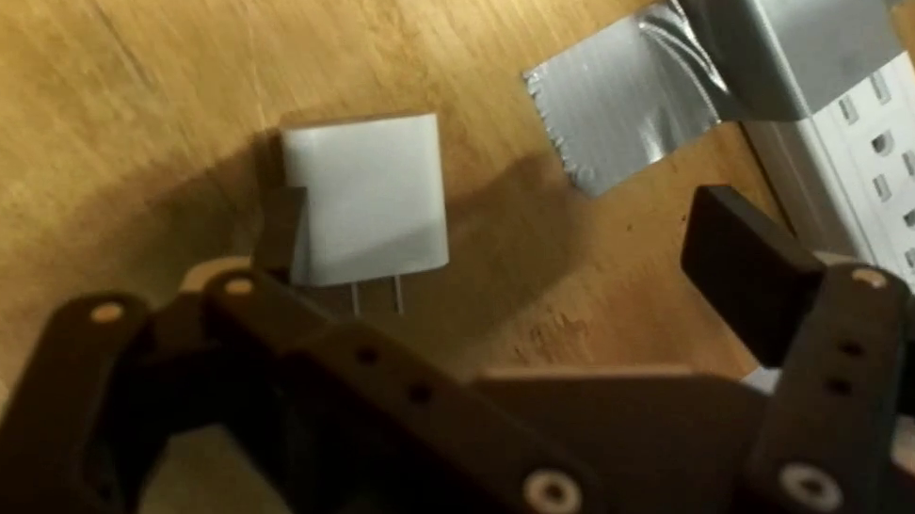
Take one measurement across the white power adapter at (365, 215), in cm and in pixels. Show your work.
True size ≈ 4.4 cm
Opposite edges: (357, 121), (371, 279)
Size in pixels = √((371 - 357)² + (279 - 121)²) = 159 px
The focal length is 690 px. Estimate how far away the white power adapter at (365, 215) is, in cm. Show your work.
Distance = focal length · true size / size in pixels = 690 · 4.4 / 159 = 19.1 cm
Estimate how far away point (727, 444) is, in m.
0.074
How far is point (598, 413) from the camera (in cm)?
8.8
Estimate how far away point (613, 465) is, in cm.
8.0
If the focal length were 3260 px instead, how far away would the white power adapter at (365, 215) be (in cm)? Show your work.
Distance = focal length · true size / size in pixels = 3260 · 4.4 / 159 = 90.2 cm
